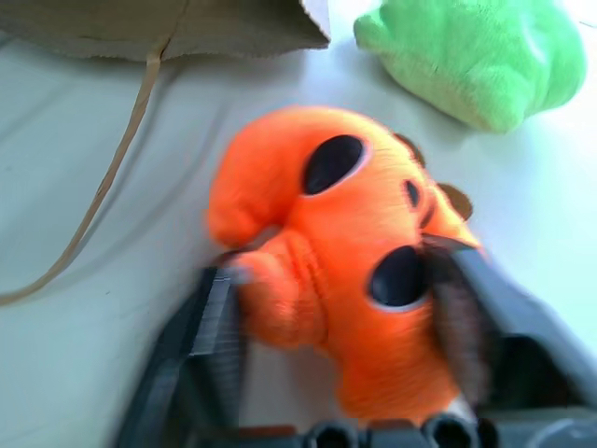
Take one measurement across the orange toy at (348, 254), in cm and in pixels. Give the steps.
Physical span ≈ 7.2 cm
Endpoints: (225, 153), (432, 324)
Span in pixels = √((432 - 225)² + (324 - 153)²) = 268 px
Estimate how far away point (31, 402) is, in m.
0.09
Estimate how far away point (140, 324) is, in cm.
10.5
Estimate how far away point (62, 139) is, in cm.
12.9
